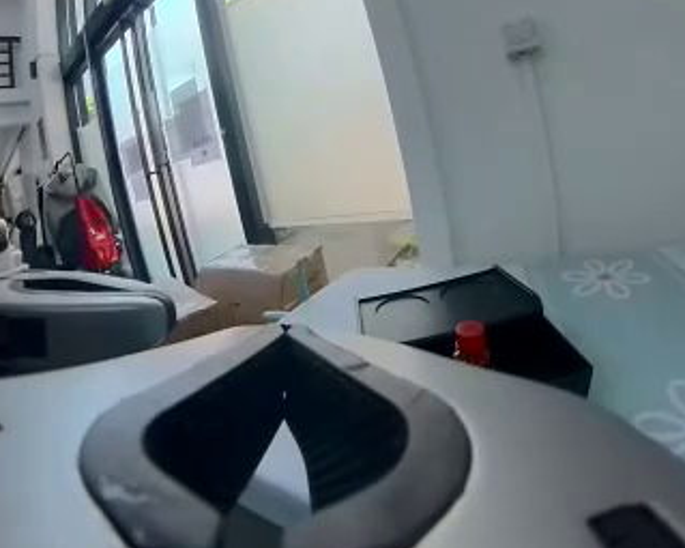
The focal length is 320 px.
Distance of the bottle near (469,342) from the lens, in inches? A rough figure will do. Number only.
12

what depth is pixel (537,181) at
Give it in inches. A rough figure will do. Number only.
29

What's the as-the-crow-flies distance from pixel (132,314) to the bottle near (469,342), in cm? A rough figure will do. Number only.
29

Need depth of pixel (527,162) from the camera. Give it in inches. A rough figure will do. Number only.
29

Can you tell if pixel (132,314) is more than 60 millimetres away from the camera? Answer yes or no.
Yes

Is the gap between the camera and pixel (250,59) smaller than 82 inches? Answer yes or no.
Yes

